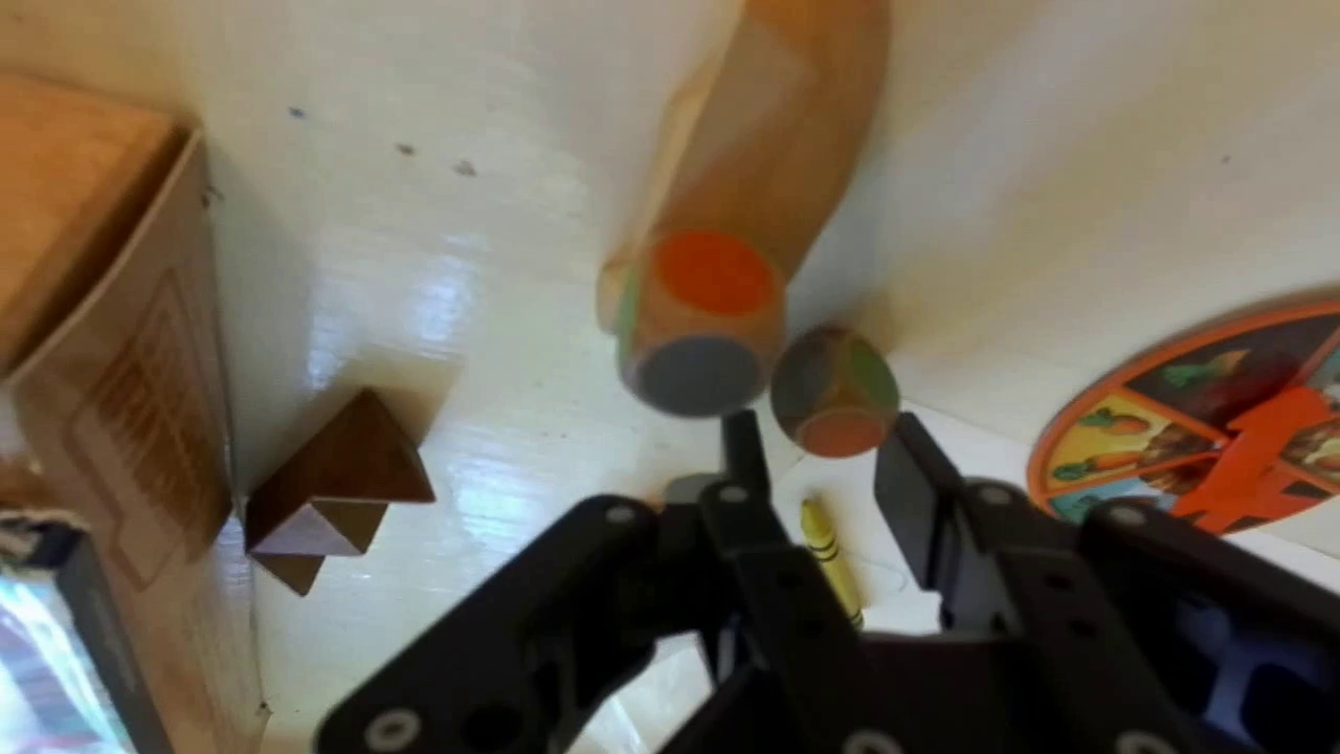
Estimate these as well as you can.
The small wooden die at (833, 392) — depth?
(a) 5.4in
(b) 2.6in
(a)
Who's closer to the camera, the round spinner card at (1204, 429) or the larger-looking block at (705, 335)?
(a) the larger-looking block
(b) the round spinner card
(a)
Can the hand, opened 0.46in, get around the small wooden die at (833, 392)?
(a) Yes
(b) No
(b)
